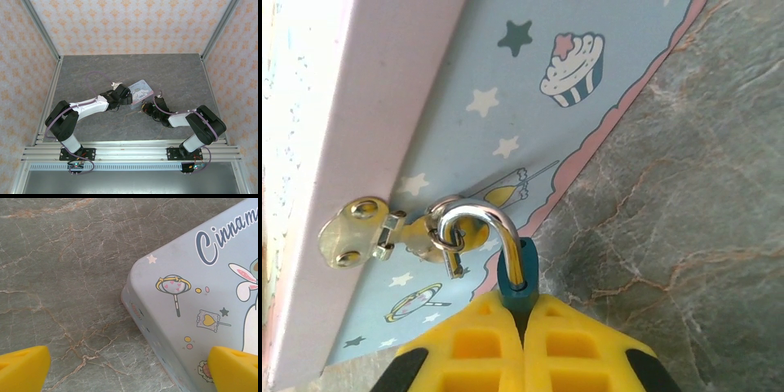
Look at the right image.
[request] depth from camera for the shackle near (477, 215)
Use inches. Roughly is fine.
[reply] The depth is 3 in.
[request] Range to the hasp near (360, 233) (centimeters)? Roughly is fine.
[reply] Its depth is about 7 cm.
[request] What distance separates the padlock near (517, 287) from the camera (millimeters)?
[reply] The camera is 83 mm from the padlock near (517, 287).
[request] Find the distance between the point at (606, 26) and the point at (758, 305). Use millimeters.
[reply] About 69 mm.
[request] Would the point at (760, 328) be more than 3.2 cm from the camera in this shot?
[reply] yes
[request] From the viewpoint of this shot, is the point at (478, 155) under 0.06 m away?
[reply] no
